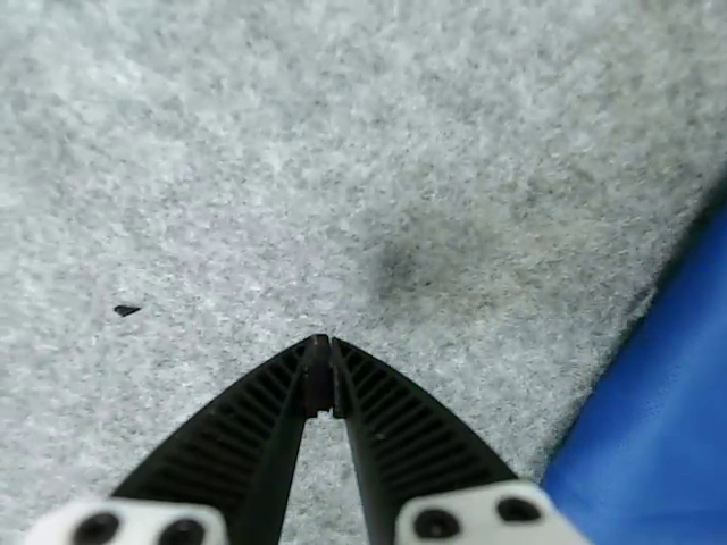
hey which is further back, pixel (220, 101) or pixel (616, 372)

Pixel (616, 372).

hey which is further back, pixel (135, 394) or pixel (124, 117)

Pixel (135, 394).

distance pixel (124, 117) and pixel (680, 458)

Approx. 22.4 cm.

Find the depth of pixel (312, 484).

Approx. 20.2 cm.

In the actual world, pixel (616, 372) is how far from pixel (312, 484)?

Approx. 12.1 cm.

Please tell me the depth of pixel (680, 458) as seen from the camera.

Approx. 19.3 cm.

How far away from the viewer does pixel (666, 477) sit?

Approx. 19.8 cm.

